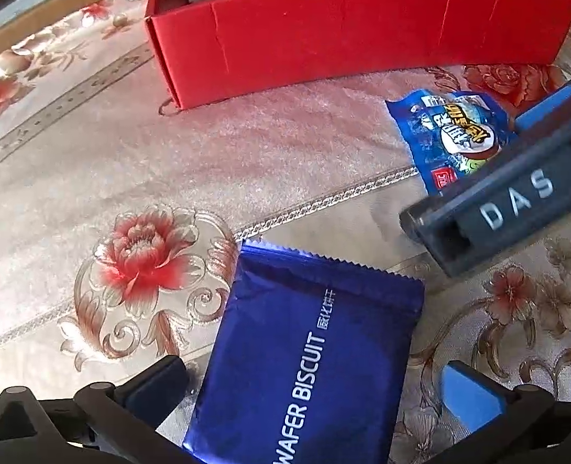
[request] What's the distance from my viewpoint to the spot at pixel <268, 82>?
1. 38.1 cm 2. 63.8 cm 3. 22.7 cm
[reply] 3. 22.7 cm
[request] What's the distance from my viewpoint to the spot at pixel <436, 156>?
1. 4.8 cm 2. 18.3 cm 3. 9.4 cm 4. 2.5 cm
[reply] 2. 18.3 cm
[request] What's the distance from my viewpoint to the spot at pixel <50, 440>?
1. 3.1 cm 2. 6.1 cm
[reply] 2. 6.1 cm
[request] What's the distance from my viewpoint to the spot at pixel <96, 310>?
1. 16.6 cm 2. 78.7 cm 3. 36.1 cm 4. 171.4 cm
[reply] 1. 16.6 cm
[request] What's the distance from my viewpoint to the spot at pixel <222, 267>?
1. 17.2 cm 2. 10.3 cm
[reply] 1. 17.2 cm
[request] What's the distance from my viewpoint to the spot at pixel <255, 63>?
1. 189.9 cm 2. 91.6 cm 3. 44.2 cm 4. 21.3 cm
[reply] 4. 21.3 cm
